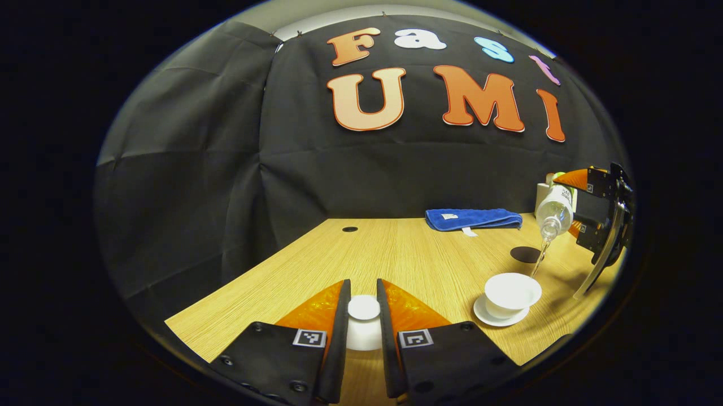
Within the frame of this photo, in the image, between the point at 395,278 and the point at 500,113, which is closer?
the point at 395,278

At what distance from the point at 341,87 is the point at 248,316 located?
84.5cm

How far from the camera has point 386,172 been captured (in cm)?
67.5

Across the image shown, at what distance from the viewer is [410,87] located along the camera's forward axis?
1.740 ft

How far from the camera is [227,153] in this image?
45.7cm

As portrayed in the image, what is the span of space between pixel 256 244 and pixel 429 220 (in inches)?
26.80

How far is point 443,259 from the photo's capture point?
1.240 ft

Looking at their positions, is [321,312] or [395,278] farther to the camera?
[395,278]

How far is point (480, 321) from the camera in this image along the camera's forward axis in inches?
6.25

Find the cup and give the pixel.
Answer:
(511, 293)

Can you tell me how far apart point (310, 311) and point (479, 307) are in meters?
0.228

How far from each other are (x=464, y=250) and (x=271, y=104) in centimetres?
92.0

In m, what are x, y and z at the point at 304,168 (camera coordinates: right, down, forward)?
(-0.240, -0.177, 0.705)

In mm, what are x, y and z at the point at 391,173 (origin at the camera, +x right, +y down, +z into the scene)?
(110, -144, 673)

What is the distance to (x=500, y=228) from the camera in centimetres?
49.3

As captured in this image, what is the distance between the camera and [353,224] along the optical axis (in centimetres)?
70.6

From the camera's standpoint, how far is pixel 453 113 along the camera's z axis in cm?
52.9

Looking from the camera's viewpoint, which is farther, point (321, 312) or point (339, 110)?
point (339, 110)
